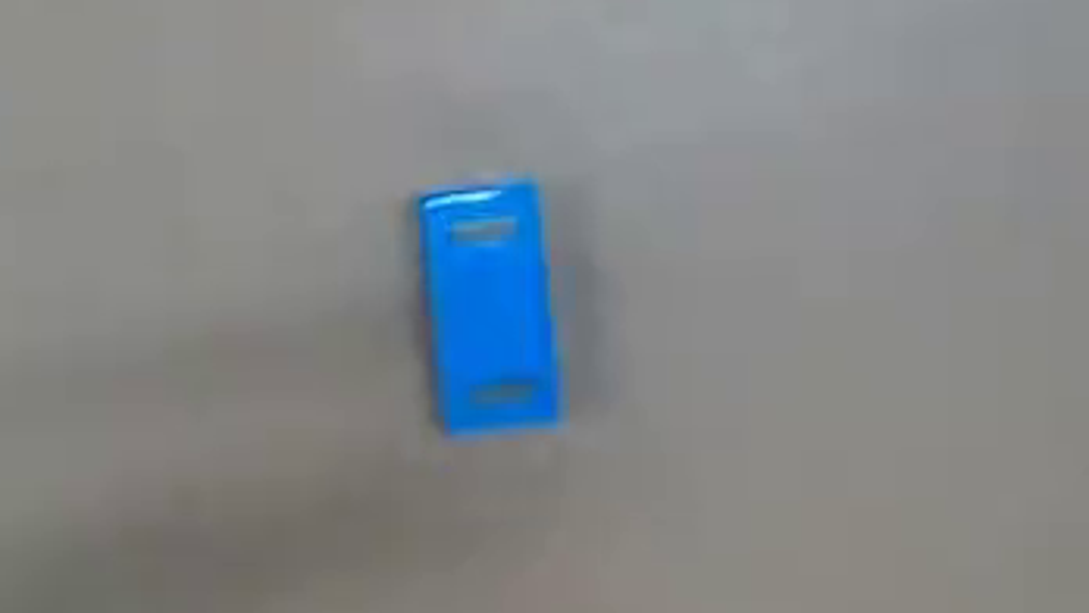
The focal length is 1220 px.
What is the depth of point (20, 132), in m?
0.560
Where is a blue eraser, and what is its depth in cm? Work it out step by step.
Location: (495, 376)
Endpoints: (475, 187), (502, 429)
Apparent size = sqrt((502 - 475)**2 + (429 - 187)**2) = 244 px
Actual size ~ 10.8 cm
Depth = focal length * actual size / apparent size = 1220 * 10.8 / 244 = 54.0 cm
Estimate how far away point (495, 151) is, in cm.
56.0
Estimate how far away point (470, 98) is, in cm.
55.8
